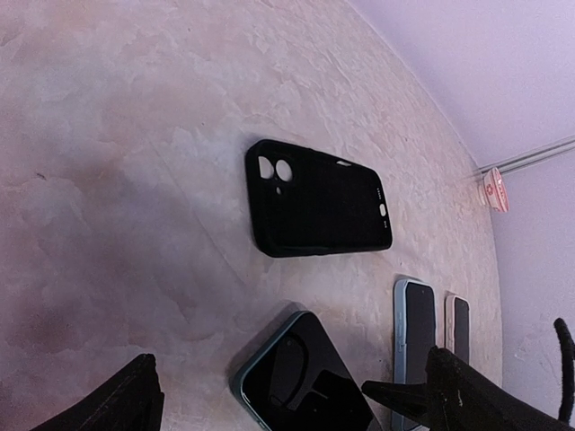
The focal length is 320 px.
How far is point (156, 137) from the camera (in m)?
0.16
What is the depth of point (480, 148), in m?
0.76
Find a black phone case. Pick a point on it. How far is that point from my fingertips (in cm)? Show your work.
Where the fingertips would meet: at (292, 372), depth: about 9.4 cm
Black phone case: at (328, 211), depth: about 23.5 cm
Forward = object depth - fingertip depth = 23.5 - 9.4 = 14.1 cm
Right of the fingertips: about 2.8 cm
Down from the fingertips: about -5.4 cm
Distance = sqrt(forward^2 + right^2 + down^2) = sqrt(14.1^2 + 2.8^2 + (-5.4)^2) = 15.4 cm
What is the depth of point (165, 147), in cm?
16.1
